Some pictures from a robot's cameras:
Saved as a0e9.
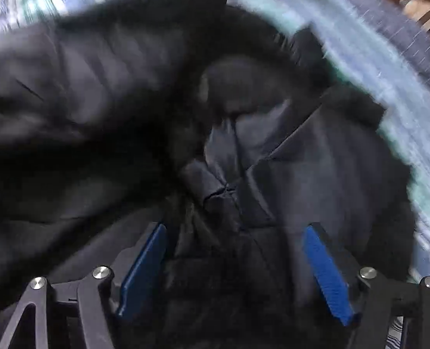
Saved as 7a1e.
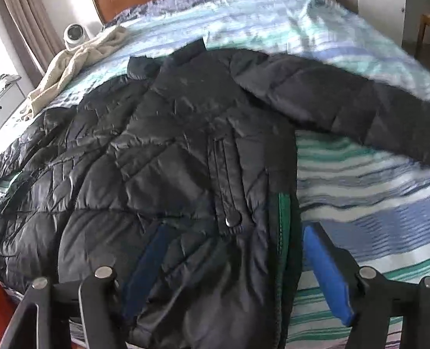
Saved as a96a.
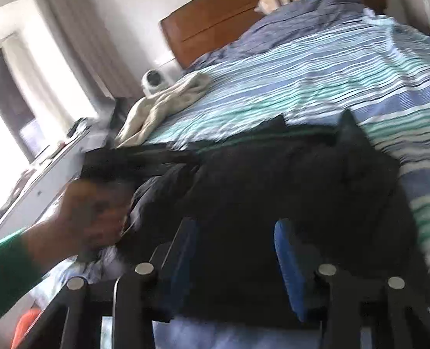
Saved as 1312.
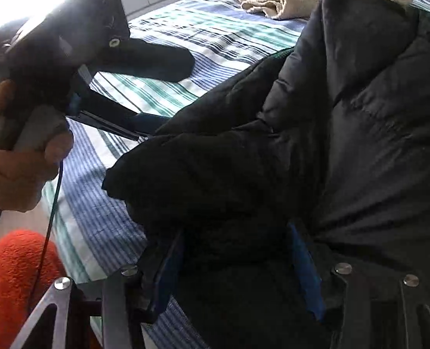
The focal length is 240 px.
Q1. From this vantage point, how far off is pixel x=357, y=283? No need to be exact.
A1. 6 cm.

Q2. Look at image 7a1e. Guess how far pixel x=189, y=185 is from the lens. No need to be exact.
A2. 23 cm.

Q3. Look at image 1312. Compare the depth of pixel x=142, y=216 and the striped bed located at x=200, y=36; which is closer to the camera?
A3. Pixel x=142, y=216.

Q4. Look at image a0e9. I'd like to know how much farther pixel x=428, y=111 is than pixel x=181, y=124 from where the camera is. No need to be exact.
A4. 46 cm.

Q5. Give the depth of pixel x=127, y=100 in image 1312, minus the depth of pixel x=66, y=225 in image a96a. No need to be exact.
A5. 7 cm.

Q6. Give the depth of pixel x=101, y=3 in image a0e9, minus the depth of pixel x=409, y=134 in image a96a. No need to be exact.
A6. -11 cm.

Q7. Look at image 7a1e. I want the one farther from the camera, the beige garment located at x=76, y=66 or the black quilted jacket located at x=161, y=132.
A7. The beige garment.

